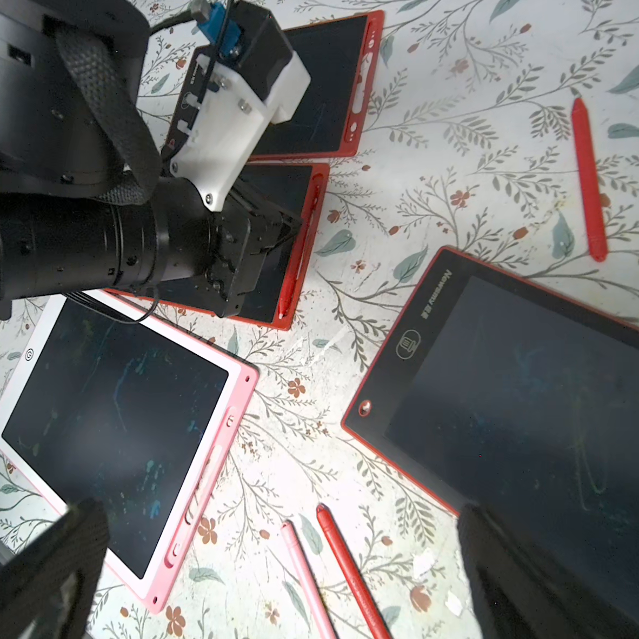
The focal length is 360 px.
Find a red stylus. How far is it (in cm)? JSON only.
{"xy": [580, 119], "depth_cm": 25.2}
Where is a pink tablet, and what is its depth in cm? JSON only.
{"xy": [115, 420], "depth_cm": 33.3}
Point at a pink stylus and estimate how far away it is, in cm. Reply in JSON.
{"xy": [306, 580], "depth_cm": 24.1}
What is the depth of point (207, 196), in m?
0.207
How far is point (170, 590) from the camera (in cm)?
27.6
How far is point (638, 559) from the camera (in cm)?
18.6
